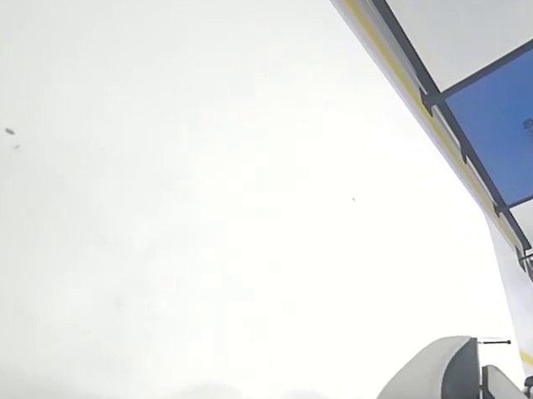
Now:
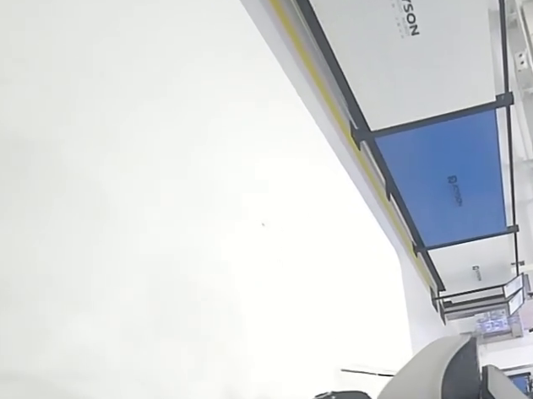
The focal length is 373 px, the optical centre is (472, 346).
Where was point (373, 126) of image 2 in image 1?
[442, 86]
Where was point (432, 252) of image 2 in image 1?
[515, 210]
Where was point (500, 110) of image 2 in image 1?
out of view
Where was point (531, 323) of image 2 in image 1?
out of view
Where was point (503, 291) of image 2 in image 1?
out of view
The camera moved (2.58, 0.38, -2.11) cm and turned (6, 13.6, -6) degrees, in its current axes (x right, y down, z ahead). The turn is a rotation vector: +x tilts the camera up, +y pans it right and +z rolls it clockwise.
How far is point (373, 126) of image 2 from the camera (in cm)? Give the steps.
Same point in image 1: (442, 86)
Lens distortion: small
With the camera's turn undone = (442, 86) rotated by (-6, -13.6, 6) degrees = (380, 126)
Shift in x = 380 - 373 = 7 px, too small to triangulate
Depth ≈ 176.4 cm
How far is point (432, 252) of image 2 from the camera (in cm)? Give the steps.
Same point in image 1: (515, 210)
Lens distortion: small
With the camera's turn undone = (515, 210) rotated by (-6, -13.6, 6) degrees = (438, 254)
Shift in x = 438 - 432 = 6 px, too small to triangulate
Depth ≈ 269.4 cm
